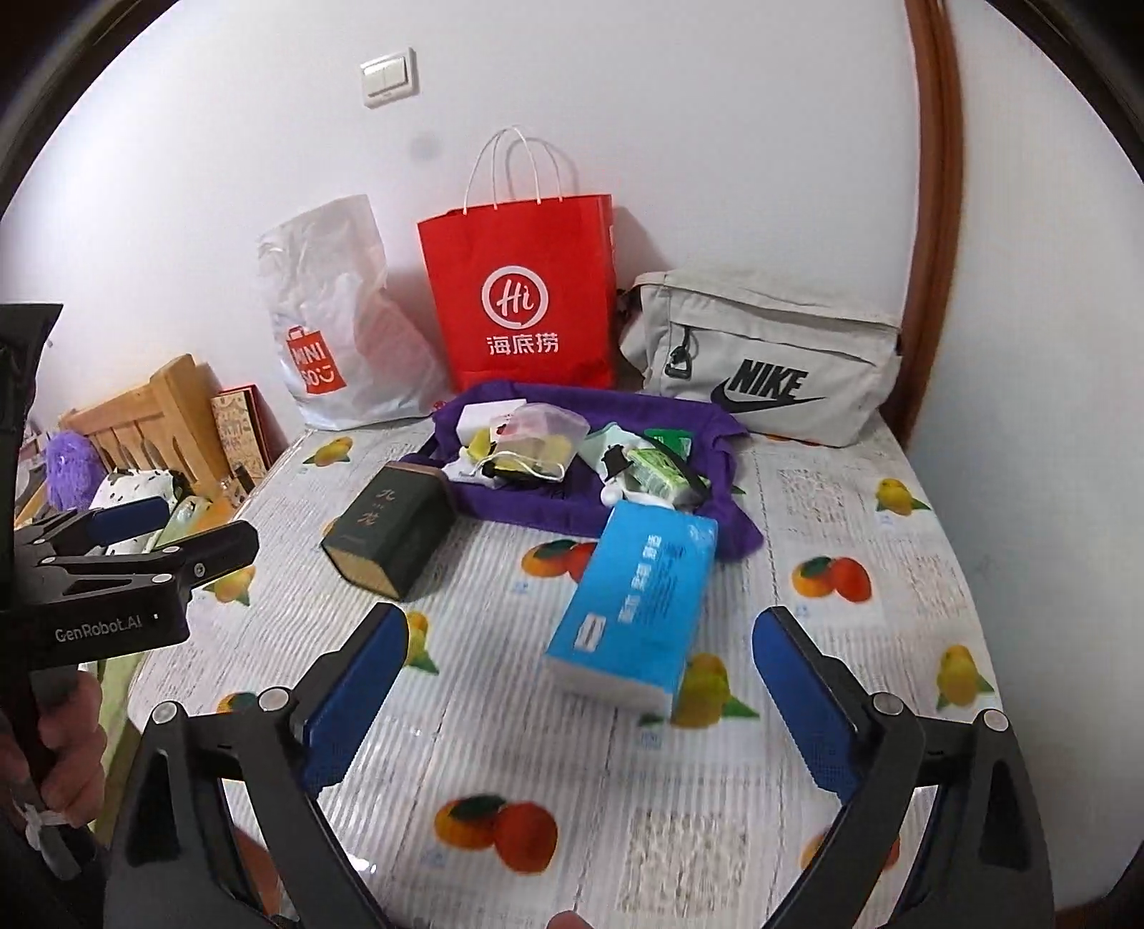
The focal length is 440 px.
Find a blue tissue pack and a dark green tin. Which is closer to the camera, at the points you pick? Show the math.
Blue tissue pack: at (633, 601), depth: about 29.1 cm
Dark green tin: at (390, 529), depth: about 35.3 cm
Depths: 29.1 < 35.3
Answer: blue tissue pack
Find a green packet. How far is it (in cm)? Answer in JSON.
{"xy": [662, 479], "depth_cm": 39.8}
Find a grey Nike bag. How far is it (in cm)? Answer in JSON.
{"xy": [758, 365], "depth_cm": 46.9}
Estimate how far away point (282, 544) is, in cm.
43.0
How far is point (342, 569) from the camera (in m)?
0.370
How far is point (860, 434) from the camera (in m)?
0.522
